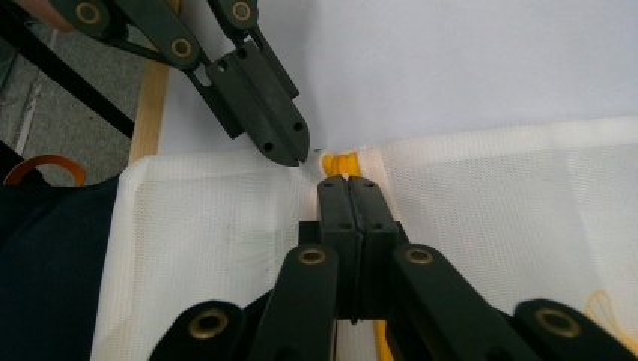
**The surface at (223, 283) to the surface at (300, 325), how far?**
0.070 meters.

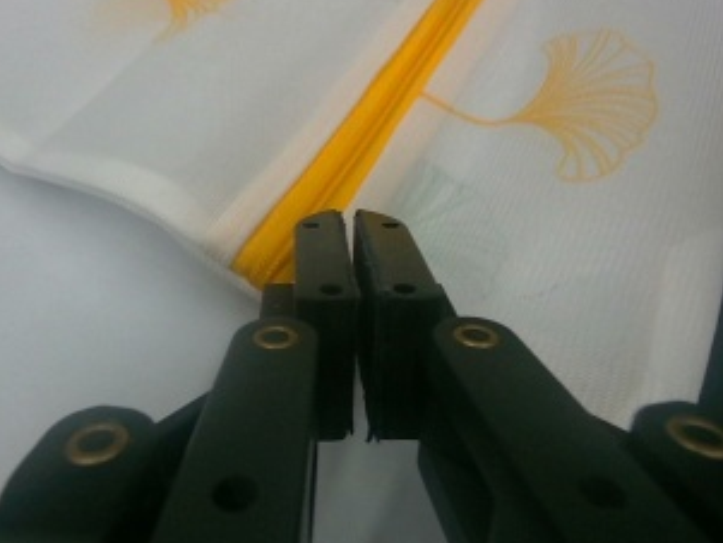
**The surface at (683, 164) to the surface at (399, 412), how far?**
0.110 meters.

